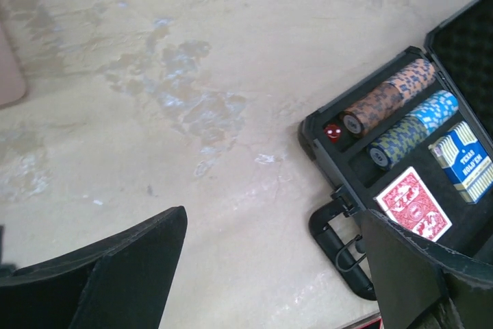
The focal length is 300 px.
**Question:** How far left or right should I steer the arm to line up with the red die?
**Answer:** right by 6.2 centimeters

**Question:** Teleop check — nudging the hand 27 centimeters forward, would it still be short of the red die? (yes/no)
**Answer:** no

